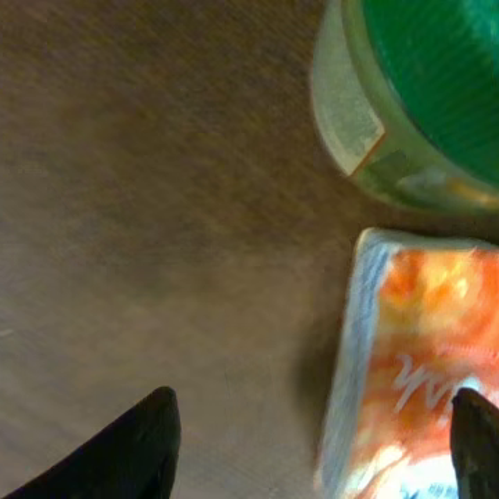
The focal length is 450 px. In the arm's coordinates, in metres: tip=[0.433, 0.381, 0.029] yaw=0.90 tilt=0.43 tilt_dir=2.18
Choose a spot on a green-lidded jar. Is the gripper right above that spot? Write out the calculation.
Green-lidded jar: at (477, 112)
Where the gripper would land: (293, 368)
Offset right in the image ≈ 0.012 m
Offset up in the image ≈ 0.051 m
Image right, in the arm's axes = (cos(yaw), sin(yaw)) = (cos(0.90), sin(0.90)) = (0.622, 0.783)
Image up, in the arm's axes = (-sin(yaw), cos(yaw)) = (-0.783, 0.622)
Move = offset right × image right + offset up × image up = 0.012 × (0.622, 0.783) + 0.051 × (-0.783, 0.622) = (-0.032, 0.041) m
Goal = tip + move = (0.433, 0.381) + (-0.032, 0.041) = (0.401, 0.422) m
Distance to move = √((-0.032)² + 0.041²) = 0.052 m
Lined up (within 0.02 m)? 0.052 ≥ 0.02, so no
